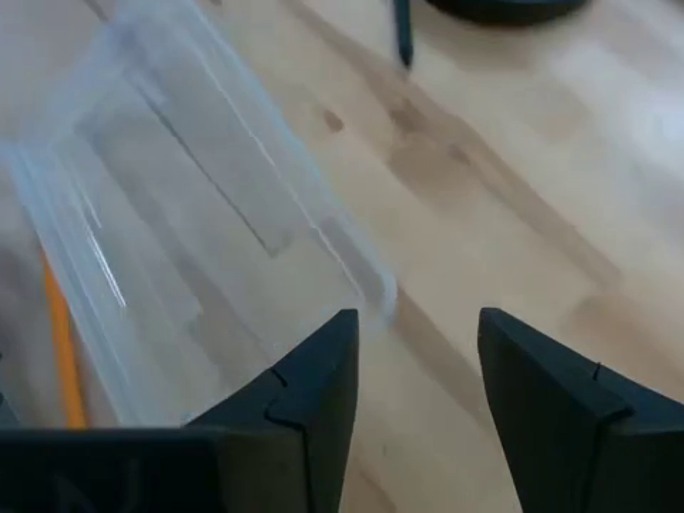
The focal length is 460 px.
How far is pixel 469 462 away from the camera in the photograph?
8.45 inches

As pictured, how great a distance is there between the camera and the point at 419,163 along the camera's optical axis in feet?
0.921

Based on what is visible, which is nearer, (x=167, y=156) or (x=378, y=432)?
(x=378, y=432)

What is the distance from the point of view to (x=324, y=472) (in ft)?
0.222

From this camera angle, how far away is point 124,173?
0.292 meters

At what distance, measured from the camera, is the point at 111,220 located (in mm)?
280

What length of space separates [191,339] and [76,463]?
22.4 centimetres

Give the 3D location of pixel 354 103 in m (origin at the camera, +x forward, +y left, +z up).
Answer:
(0.301, -0.009, 0.099)

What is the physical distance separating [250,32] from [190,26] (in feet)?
0.142

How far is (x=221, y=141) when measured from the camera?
29.6cm

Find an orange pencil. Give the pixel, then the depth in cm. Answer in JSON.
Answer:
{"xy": [61, 349], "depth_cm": 25.0}

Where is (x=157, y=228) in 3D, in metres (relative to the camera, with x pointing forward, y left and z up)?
(0.276, 0.105, 0.016)

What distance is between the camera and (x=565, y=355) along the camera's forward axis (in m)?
0.077

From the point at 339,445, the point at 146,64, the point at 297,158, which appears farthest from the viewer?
the point at 146,64

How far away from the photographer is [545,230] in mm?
257

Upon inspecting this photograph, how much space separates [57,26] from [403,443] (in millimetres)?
364

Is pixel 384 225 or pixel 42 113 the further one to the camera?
pixel 42 113

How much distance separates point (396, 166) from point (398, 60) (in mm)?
85
